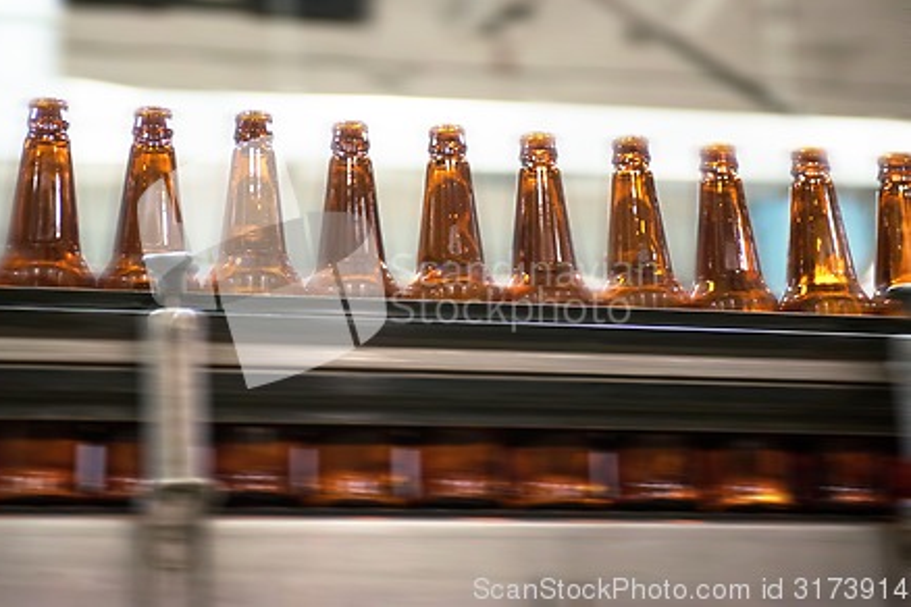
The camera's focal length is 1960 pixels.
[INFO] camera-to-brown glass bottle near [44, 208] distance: 1.17 meters
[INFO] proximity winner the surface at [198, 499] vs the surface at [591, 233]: the surface at [198, 499]
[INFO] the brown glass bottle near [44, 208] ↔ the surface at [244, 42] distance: 0.36 meters
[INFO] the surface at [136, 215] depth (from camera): 1.21 meters
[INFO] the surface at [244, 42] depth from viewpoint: 1.49 meters
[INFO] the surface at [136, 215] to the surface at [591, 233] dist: 0.44 meters
